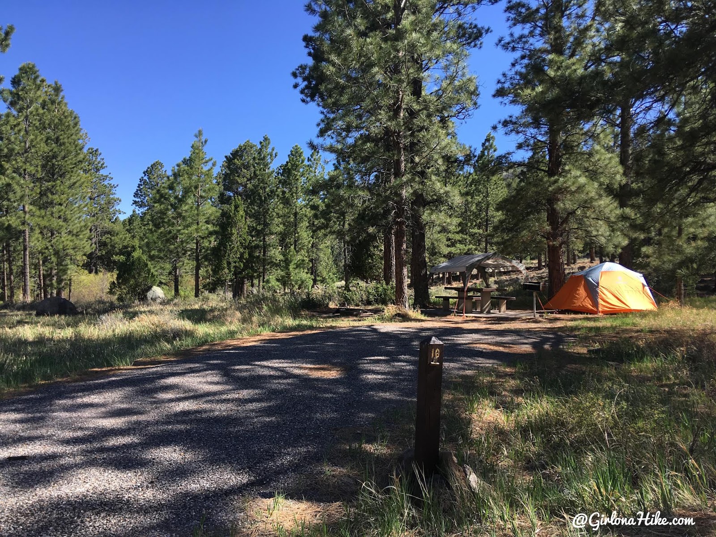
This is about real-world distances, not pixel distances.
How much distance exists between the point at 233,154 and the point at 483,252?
85.0 feet

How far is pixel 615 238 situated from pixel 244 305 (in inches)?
566

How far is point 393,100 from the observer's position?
13.1 metres

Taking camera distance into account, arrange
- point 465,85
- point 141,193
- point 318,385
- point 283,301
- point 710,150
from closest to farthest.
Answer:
point 318,385 < point 710,150 < point 465,85 < point 283,301 < point 141,193

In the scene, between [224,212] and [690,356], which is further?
[224,212]

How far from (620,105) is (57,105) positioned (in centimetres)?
3460

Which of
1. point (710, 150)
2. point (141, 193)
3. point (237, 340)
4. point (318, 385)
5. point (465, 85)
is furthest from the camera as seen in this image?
point (141, 193)

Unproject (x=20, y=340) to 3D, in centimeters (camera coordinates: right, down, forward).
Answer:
(-917, 196, 1104)

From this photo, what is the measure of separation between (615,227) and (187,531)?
1637cm

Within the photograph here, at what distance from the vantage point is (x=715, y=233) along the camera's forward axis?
11.7 m

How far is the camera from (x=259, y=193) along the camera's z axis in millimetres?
33688

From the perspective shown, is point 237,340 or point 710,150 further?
point 237,340

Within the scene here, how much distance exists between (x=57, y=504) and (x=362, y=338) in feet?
21.8

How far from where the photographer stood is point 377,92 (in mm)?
11984

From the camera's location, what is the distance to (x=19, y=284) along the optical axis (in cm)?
4588

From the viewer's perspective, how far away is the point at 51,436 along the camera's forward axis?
12.6ft

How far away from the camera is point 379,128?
42.2 feet

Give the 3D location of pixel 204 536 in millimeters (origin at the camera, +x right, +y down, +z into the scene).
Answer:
(-896, 1560, 2367)

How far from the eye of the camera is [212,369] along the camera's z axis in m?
6.43

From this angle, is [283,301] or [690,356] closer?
[690,356]

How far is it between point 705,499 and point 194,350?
27.7 ft

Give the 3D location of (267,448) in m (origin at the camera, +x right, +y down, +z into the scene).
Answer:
(-0.80, 1.60, 3.61)

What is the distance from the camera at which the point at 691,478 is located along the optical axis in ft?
8.70
